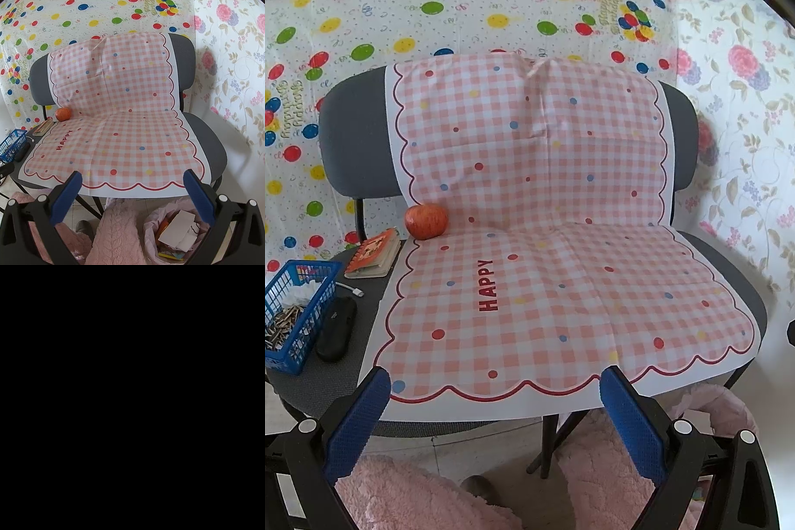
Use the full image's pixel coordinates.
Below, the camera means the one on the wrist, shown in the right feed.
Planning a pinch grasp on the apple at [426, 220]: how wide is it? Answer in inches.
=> 3.3 in.
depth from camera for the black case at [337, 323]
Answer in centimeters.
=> 29.1 cm.
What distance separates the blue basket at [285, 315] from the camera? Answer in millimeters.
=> 269 mm.
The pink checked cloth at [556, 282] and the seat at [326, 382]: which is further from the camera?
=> The pink checked cloth.
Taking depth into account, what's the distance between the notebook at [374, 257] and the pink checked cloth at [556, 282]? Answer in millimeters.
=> 281 mm.
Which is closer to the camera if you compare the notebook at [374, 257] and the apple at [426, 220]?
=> The notebook.
